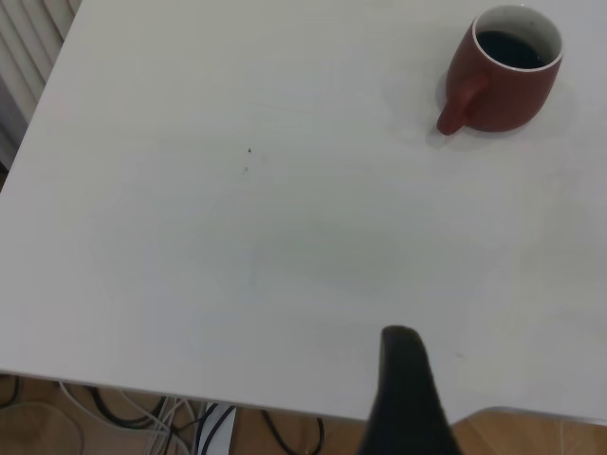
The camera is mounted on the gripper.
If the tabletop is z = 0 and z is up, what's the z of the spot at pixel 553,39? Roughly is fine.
Its height is 8 cm.
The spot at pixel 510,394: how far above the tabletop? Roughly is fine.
Its height is 0 cm.
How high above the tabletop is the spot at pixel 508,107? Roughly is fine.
Its height is 5 cm.
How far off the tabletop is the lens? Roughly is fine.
The camera is at 47 cm.
